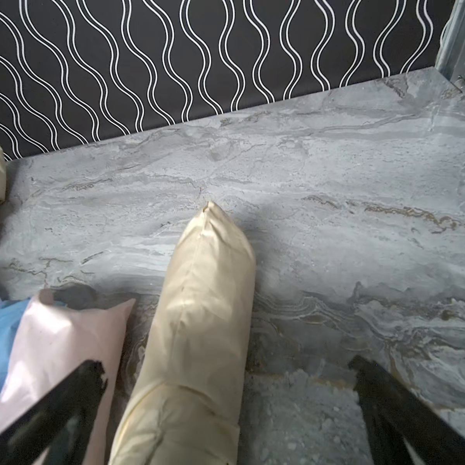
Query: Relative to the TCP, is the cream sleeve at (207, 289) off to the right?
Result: no
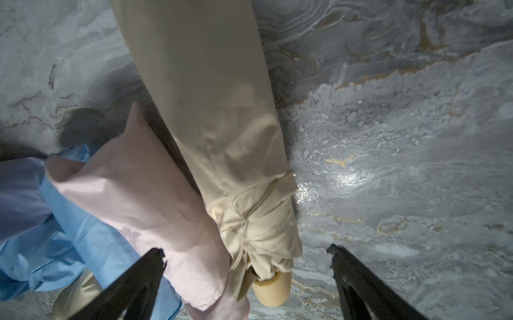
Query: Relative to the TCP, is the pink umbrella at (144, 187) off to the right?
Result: no
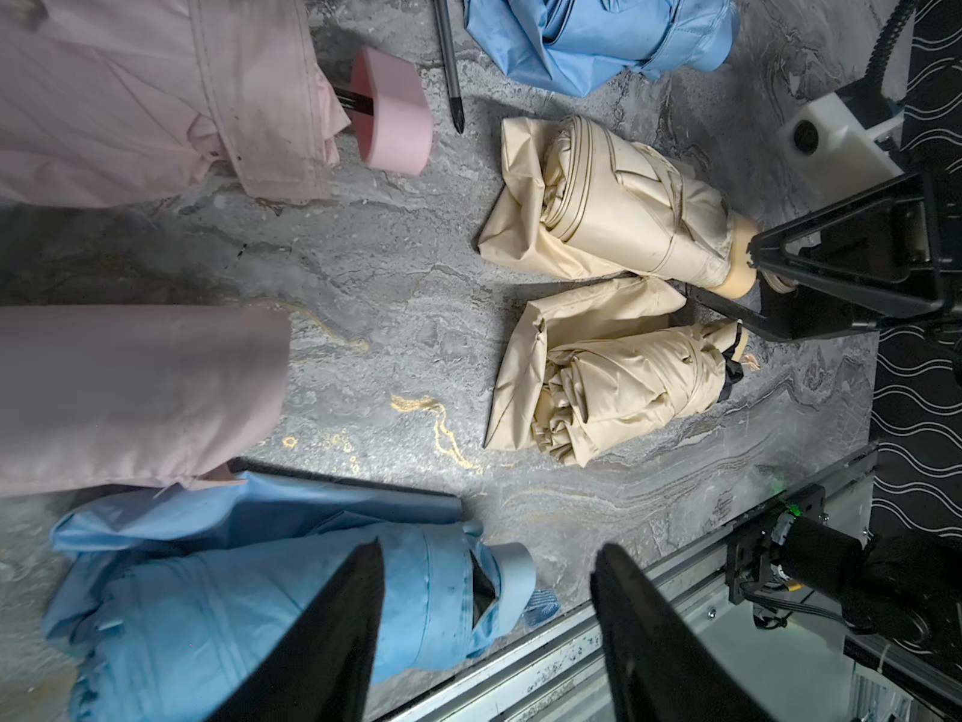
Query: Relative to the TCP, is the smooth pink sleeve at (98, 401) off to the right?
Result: no
